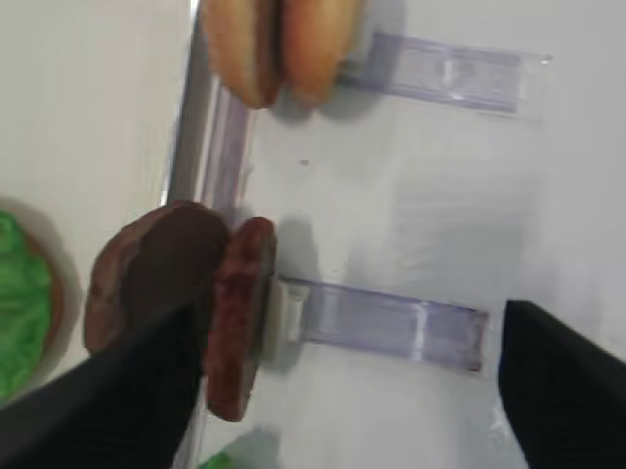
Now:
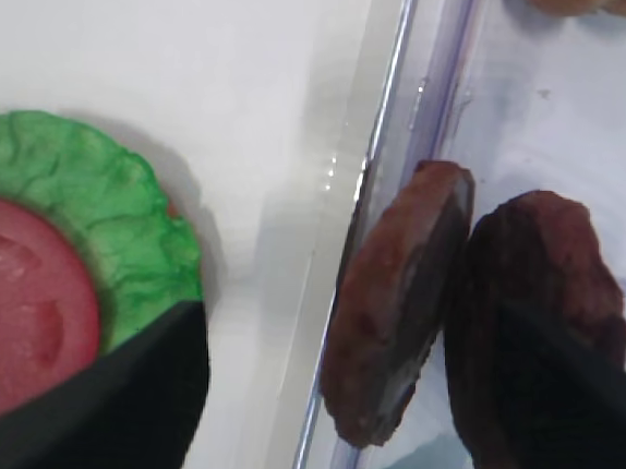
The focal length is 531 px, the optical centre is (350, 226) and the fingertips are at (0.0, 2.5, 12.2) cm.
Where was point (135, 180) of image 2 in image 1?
[7, 231]
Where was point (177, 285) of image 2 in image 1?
[33, 301]
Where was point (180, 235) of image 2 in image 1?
[35, 266]
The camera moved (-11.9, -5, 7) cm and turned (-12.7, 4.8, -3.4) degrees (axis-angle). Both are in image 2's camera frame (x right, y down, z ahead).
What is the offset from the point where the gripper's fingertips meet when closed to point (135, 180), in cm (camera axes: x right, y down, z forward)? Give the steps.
Same point in image 1: (7, 231)
Lens distortion: small
Without the rotation = (7, 231) rotated by (12.7, -4.8, 3.4) degrees = (-67, 84)
Disparity in x = -67 − 135 = -202 px
Pixels from centre = -67 − 350 = -417 px
Depth = (focal length × move right − pixels from centre × move ahead) ÷ disparity = (531 × (-11.9) − (-417) × 7) ÷ (-202) = (-6318.9 − (-2919)) ÷ (-202) = -3399.9 ÷ (-202) = 16.8 cm
Right of the camera = (x − centre x) × depth ÷ focal length = (135 − 350) × 16.8 ÷ 531 = -6.8 cm
Down from the camera = (y − centre y) × depth ÷ focal length = (180 − 226) × 16.8 ÷ 531 = -1.5 cm
From the fingertips = (right, down, depth) − fingertips = (-6.8, -1.5, 16.8) − (0.0, 2.5, 12.2) = (-6.8, -4.0, 4.6) cm
Between the fingers? no
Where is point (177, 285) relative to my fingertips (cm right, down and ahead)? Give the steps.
Same point in image 1: (33, 301)
Lens distortion: small
Without the rotation = (33, 301) rotated by (12.7, -4.8, 3.4) degrees = (-30, 162)
Disparity in x = -30 − 177 = -207 px
Pixels from centre = -30 − 350 = -380 px
Depth = (focal length × move right − pixels from centre × move ahead) ÷ disparity = (531 × (-11.9) − (-380) × 7) ÷ (-207) = (-6318.9 − (-2660)) ÷ (-207) = -3658.9 ÷ (-207) = 17.7 cm
Right of the camera = (x − centre x) × depth ÷ focal length = (177 − 350) × 17.7 ÷ 531 = -5.8 cm
Down from the camera = (y − centre y) × depth ÷ focal length = (285 − 226) × 17.7 ÷ 531 = 2.0 cm
From the fingertips = (right, down, depth) − fingertips = (-5.8, 2.0, 17.7) − (0.0, 2.5, 12.2) = (-5.8, -0.5, 5.5) cm
Between the fingers? no
